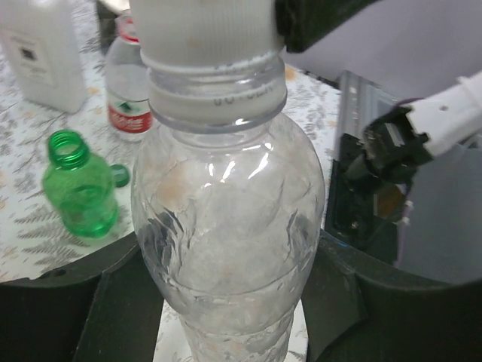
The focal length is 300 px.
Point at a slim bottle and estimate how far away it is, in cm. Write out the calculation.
Location: (77, 182)
Edge pixels: (50, 202), (107, 166)
Size in pixels = sqrt((107 - 50)^2 + (202 - 166)^2) = 67 px
Actual size ≈ 5.8 cm
Distance from the camera = focal length * actual size / size in pixels = 300 * 5.8 / 67 = 26.0 cm
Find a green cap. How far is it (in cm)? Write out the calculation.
Location: (119, 170)
Edge pixels: (118, 165), (124, 185)
Size in pixels = sqrt((124 - 118)^2 + (185 - 165)^2) = 21 px
Actual size ≈ 2.8 cm
Distance from the camera = focal length * actual size / size in pixels = 300 * 2.8 / 21 = 40.0 cm
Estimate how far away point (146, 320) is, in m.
0.105
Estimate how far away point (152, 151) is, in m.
0.074
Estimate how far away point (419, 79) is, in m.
0.630
